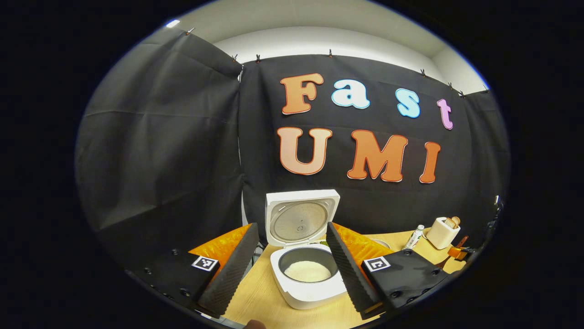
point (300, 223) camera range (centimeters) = 45.4
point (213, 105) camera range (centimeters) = 68.2
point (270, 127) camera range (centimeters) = 94.0
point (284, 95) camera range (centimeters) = 85.9
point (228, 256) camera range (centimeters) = 7.9
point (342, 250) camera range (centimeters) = 9.1
